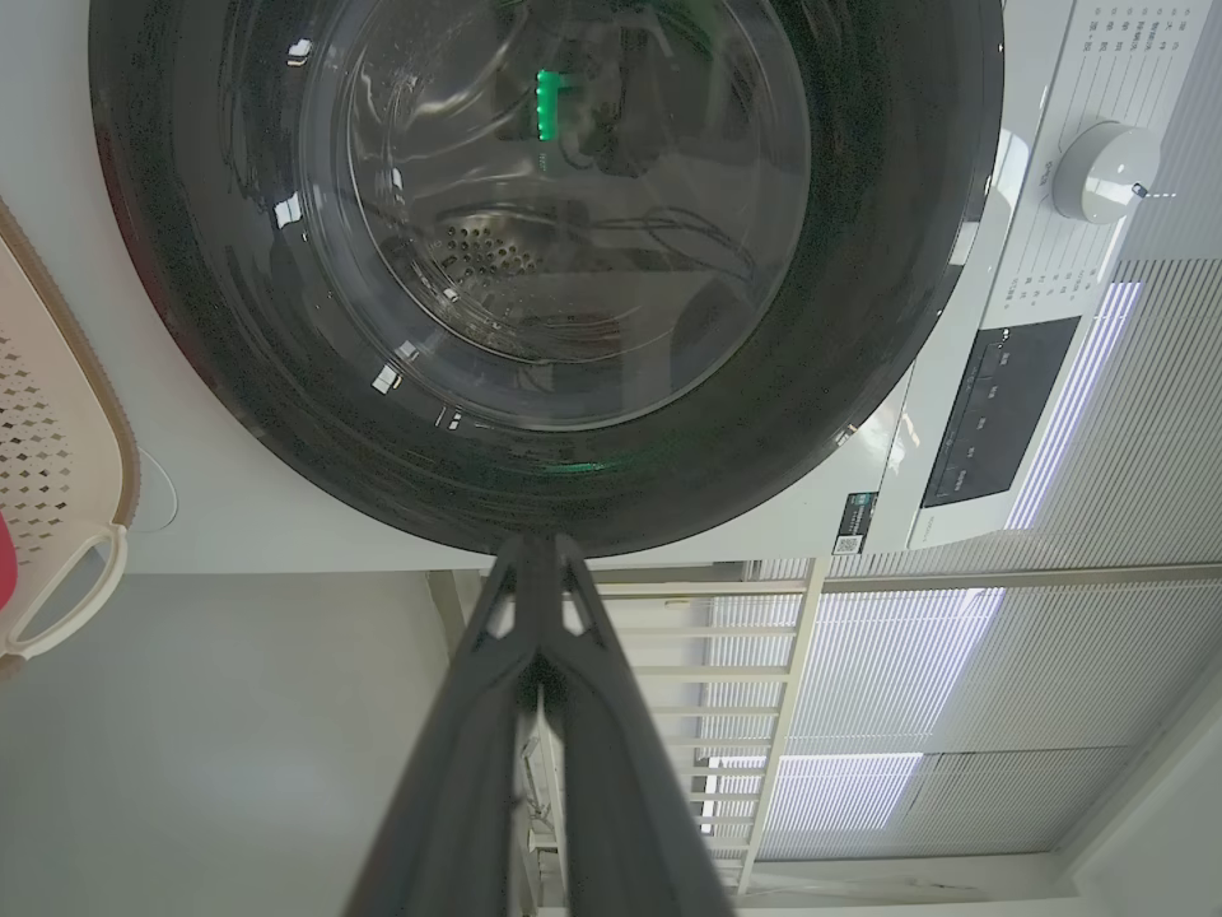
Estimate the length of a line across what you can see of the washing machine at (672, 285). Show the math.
True span ≈ 62.3 cm
Edges: (144, 285), (1110, 285)
Span in the image = 1110 - 144 = 966 px
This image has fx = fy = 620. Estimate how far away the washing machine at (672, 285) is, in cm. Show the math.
Depth = focal length · true span / span in the image = 620 · 62.3 / 966 = 40.0 cm
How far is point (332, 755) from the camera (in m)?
1.076
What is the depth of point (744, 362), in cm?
40.6
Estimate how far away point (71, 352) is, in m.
0.419
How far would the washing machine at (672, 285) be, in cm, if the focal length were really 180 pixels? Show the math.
Depth = focal length · true span / span in the image = 180 · 62.3 / 966 = 11.6 cm
